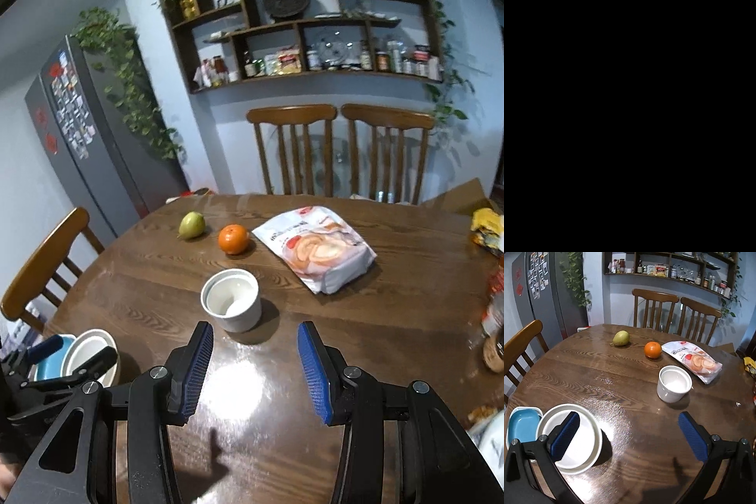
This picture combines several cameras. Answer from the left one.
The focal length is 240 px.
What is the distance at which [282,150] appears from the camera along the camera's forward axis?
1124 millimetres

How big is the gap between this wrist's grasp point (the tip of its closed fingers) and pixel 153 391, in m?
0.071

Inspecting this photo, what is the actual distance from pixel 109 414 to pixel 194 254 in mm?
464

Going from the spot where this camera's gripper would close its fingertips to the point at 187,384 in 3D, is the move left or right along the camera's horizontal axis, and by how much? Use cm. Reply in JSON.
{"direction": "left", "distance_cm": 2.7}

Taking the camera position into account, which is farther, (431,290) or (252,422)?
(431,290)

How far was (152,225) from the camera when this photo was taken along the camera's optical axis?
2.155 ft

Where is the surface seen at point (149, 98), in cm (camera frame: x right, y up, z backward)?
(-61.0, 92.2, -112.5)

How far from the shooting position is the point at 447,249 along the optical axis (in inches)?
14.36

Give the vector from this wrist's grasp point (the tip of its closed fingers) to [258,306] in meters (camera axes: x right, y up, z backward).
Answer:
(0.006, -0.034, -0.207)

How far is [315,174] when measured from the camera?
131.7cm

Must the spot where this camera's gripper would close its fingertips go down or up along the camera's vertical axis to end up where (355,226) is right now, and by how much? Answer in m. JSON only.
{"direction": "up", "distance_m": 0.099}

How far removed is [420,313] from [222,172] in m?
1.468

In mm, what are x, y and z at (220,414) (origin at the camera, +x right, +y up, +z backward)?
(-43, -213, -261)

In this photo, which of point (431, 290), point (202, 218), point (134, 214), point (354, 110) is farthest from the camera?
point (134, 214)

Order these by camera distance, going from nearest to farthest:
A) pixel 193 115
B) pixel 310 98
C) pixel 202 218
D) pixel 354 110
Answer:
pixel 202 218
pixel 354 110
pixel 310 98
pixel 193 115

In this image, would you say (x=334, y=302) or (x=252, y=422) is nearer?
(x=252, y=422)

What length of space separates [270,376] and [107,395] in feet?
0.862

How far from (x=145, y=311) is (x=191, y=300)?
100 mm

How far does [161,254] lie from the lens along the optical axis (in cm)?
54.4

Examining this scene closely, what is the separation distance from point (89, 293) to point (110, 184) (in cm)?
94.1

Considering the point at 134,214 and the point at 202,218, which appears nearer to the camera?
the point at 202,218

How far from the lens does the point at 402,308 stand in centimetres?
31.3

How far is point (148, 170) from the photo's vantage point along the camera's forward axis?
4.278 feet

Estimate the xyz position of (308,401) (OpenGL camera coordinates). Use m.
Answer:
(0.070, -0.187, -0.254)

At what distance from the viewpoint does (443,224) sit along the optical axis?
41.5cm

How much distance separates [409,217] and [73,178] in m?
1.859

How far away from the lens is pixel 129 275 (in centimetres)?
51.5
